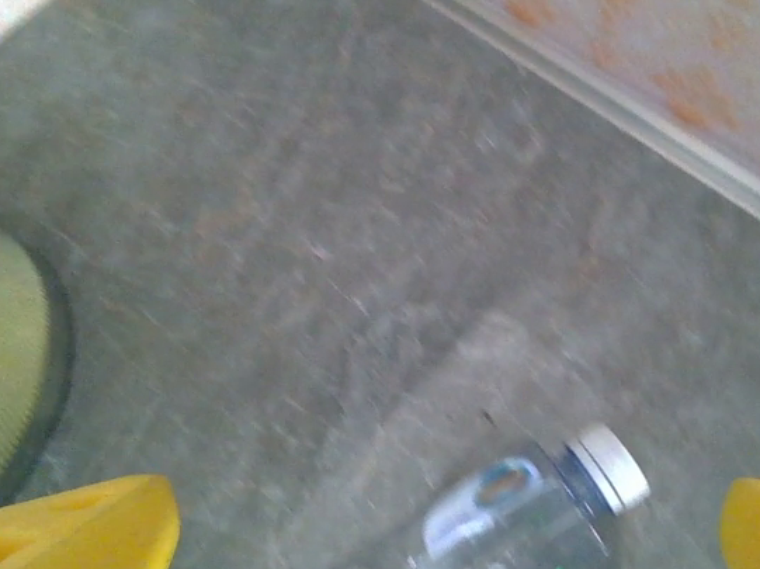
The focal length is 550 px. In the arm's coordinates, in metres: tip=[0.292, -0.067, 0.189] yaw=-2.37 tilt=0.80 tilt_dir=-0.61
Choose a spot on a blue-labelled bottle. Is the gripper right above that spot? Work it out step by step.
Blue-labelled bottle: at (495, 561)
Spot straight below the gripper: (520, 491)
Offset right in the image ~ -0.012 m
Offset up in the image ~ -0.030 m
Image right, in the arm's axes = (cos(yaw), sin(yaw)) = (cos(-2.37), sin(-2.37)) = (-0.717, -0.697)
Image up, in the arm's axes = (-sin(yaw), cos(yaw)) = (0.697, -0.717)
Move = offset right * image right + offset up * image up = -0.012 * (-0.717, -0.697) + (-0.030) * (0.697, -0.717) = (-0.012, 0.030) m
Goal = tip + move = (0.292, -0.067) + (-0.012, 0.030) = (0.280, -0.037) m
Distance to move = sqrt((-0.012)**2 + 0.030**2) = 0.032 m
Lined up (within 0.02 m)? 0.032 >= 0.02, so no
